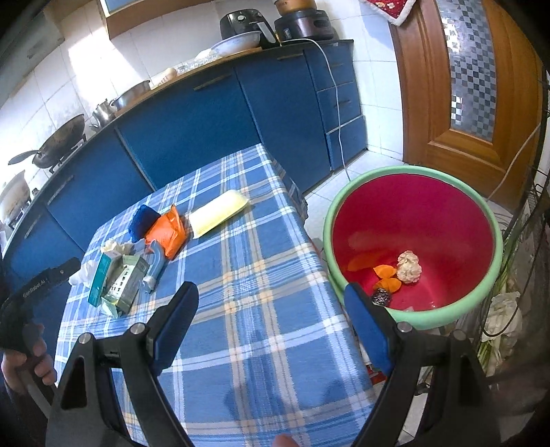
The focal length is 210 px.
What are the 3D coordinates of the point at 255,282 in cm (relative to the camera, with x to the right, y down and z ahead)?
(-1.7, 5.5, 20.5)

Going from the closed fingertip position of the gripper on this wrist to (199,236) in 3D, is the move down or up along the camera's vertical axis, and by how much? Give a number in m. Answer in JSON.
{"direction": "up", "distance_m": 0.025}

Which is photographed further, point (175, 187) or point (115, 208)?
point (115, 208)

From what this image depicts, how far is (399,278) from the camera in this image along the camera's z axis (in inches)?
14.93

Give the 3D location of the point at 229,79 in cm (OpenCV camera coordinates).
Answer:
(-15.9, -54.3, 62.3)

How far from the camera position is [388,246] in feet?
1.306

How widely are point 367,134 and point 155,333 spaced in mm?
1500

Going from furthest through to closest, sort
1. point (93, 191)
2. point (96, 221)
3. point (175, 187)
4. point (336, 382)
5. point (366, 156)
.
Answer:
point (366, 156)
point (96, 221)
point (93, 191)
point (175, 187)
point (336, 382)

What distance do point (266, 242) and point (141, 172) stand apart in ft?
1.999

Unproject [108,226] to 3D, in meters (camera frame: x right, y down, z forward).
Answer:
(-0.475, -0.004, 0.473)

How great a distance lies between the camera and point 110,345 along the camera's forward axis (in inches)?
2.14

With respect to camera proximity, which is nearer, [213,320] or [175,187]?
[213,320]

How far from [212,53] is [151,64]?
391 mm

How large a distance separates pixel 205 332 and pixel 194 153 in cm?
66.8

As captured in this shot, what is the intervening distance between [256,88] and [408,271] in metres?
0.801

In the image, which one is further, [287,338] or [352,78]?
[352,78]

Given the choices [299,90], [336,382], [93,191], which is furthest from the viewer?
[299,90]

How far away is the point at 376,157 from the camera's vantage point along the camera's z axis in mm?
1229

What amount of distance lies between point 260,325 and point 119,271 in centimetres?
23.8

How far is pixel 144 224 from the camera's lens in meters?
0.288

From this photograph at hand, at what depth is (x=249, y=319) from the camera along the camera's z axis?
0.583 feet

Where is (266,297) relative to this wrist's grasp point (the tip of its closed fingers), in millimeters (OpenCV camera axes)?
(-6, 28, 60)

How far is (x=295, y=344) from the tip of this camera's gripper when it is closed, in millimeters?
63

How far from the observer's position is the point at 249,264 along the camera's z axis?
0.224 m

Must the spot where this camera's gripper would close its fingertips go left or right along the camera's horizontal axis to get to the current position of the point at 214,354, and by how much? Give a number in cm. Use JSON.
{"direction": "left", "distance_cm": 5.4}

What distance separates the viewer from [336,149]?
1.118 m

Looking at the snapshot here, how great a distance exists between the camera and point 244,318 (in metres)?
0.180
